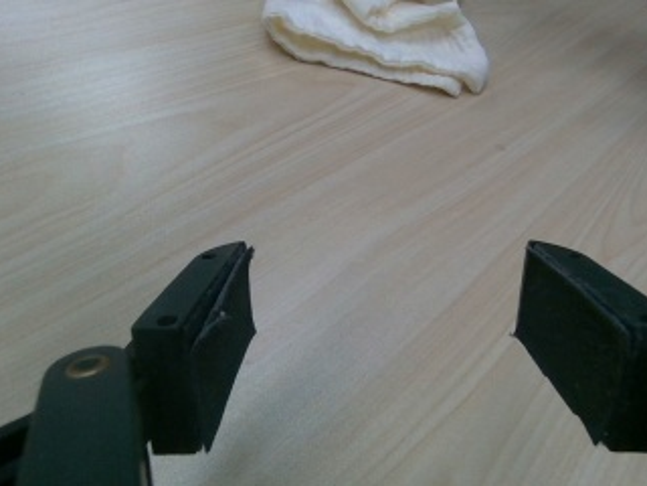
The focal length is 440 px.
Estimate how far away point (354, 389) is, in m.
0.152
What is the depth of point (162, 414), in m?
0.069
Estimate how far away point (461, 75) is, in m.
0.282
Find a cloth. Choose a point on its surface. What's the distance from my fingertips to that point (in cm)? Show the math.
Where the fingertips would meet: at (381, 272), depth ≈ 11.4 cm
Cloth: at (381, 41), depth ≈ 29.6 cm
Ahead = object depth − fingertip depth = 29.6 − 11.4 = 18.2 cm
Right of the fingertips ≈ 1.5 cm
Down from the fingertips ≈ -14.4 cm
Total distance = √(ahead² + right² + down²) = √(18.2² + 1.5² + (-14.4)²) = 23.3 cm
